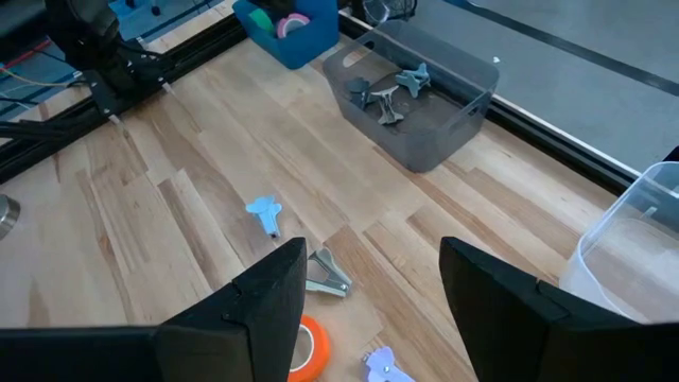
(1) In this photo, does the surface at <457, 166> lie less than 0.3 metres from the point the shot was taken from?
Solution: no
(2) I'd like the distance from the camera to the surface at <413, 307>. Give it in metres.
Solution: about 0.350 metres
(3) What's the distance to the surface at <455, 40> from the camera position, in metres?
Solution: about 1.888 metres
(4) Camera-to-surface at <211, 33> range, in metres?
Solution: about 0.695 metres
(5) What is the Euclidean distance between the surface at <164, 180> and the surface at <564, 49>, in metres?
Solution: about 1.919 metres
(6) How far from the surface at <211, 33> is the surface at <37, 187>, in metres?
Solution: about 0.414 metres
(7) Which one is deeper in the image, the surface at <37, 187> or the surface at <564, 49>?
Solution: the surface at <564, 49>
